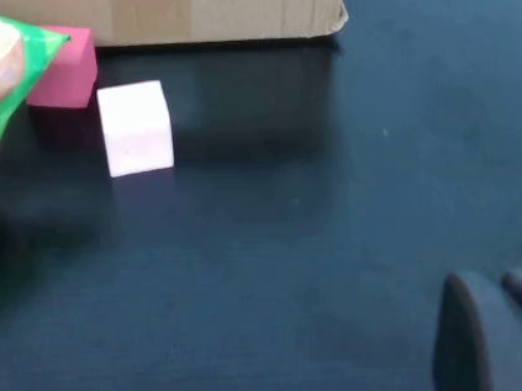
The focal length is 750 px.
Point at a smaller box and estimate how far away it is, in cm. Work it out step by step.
Location: (133, 110)
Opposite edges: (129, 85), (144, 170)
Size in pixels = √((144 − 129)² + (170 − 85)²) = 86 px
Actual size ≈ 4.9 cm
Distance = focal length × actual size ÷ size in pixels = 750 × 4.9 ÷ 86 = 42.7 cm
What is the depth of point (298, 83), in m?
0.485
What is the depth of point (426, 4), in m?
0.549
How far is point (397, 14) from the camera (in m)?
0.540
